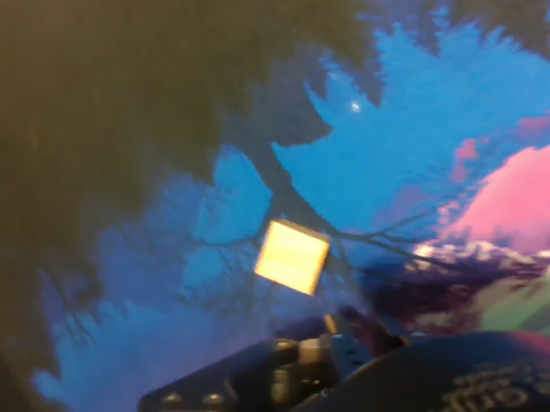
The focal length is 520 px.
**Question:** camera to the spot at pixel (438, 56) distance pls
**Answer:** around 28.2 centimeters

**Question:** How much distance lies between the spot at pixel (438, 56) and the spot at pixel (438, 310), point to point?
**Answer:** around 13.9 centimeters

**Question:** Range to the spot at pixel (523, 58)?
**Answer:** around 27.6 centimeters

